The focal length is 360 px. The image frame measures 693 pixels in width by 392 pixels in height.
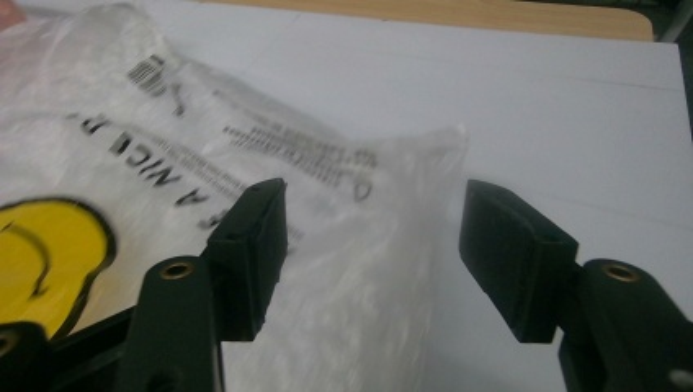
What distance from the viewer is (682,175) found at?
17.4cm

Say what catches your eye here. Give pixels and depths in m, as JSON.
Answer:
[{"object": "bag", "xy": [244, 164], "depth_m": 0.197}]

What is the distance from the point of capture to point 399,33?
0.277m

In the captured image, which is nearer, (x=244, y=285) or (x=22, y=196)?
(x=244, y=285)

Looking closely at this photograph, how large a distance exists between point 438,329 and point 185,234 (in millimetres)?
124

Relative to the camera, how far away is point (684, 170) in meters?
0.175

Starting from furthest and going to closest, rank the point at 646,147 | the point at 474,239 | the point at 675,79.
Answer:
1. the point at 675,79
2. the point at 646,147
3. the point at 474,239

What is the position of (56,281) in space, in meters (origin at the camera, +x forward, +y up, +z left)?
(0.161, -0.039, 0.132)

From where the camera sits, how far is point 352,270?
152 mm

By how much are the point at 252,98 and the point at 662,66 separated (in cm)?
26.2

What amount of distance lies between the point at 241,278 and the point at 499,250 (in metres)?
0.057

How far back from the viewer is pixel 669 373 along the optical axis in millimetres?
47

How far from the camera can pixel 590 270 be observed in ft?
0.220

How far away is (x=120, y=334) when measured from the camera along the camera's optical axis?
6.1cm

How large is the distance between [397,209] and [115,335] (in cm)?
12.5

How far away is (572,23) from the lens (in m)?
0.293

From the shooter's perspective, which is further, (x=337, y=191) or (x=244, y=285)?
(x=337, y=191)

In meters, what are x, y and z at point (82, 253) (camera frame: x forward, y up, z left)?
(0.168, -0.028, 0.125)
